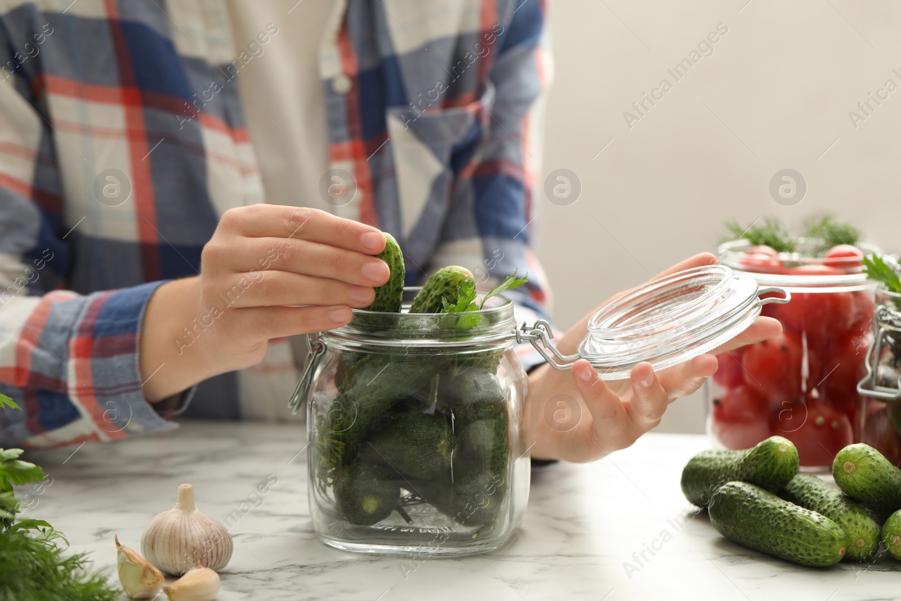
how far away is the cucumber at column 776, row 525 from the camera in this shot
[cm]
54.8cm
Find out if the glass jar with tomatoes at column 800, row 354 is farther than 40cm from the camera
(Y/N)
Y
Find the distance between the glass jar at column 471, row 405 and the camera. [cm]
53.8cm
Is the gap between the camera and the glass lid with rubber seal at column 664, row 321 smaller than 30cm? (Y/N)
N
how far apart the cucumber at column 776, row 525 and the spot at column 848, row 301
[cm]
16.9cm
